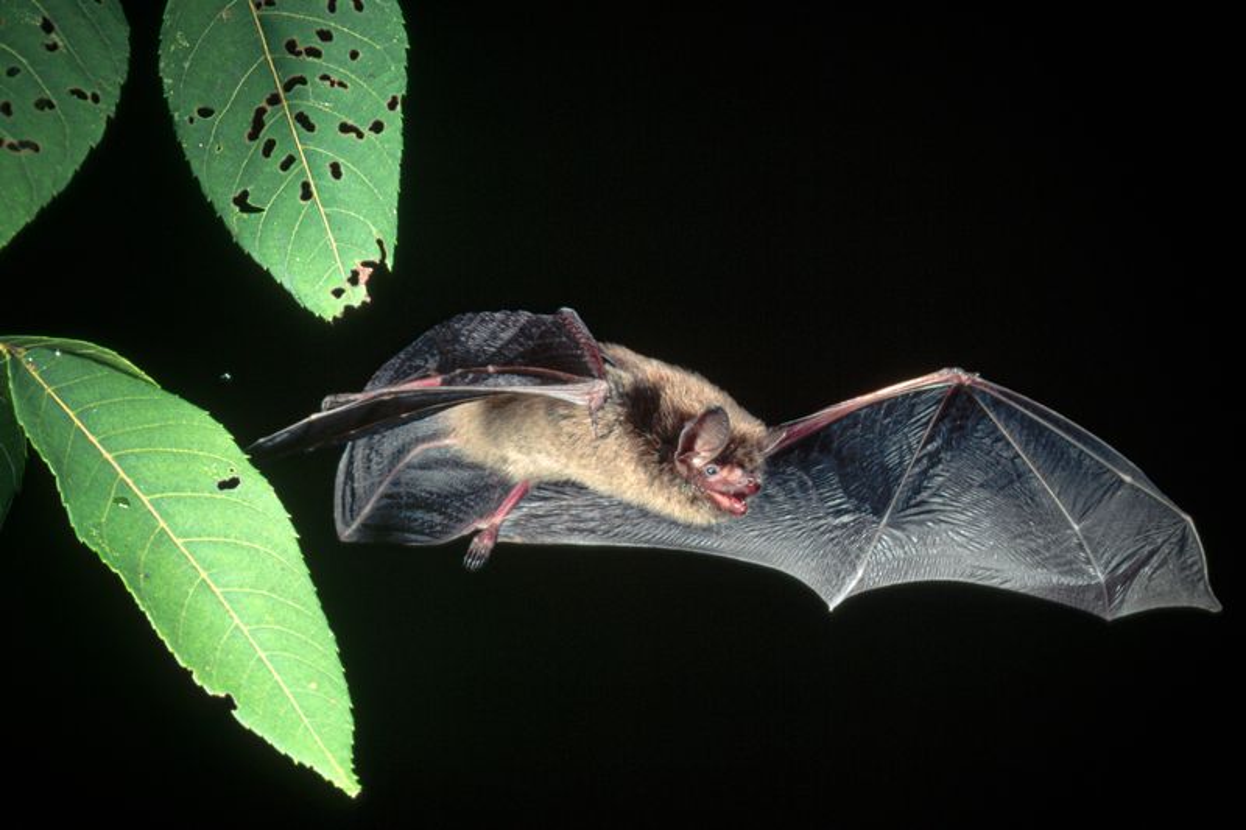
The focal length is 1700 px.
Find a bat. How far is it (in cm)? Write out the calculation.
Position in the image: (743, 480)
Edges: (260, 441), (1195, 534)
Apparent span = √((1195 - 260)² + (534 - 441)²) = 940 px
True span ≈ 16.0 cm
Distance = focal length × true span / apparent span = 1700 × 16.0 / 940 = 28.9 cm
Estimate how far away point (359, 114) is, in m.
0.208
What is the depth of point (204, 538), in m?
0.198
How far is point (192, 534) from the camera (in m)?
0.198
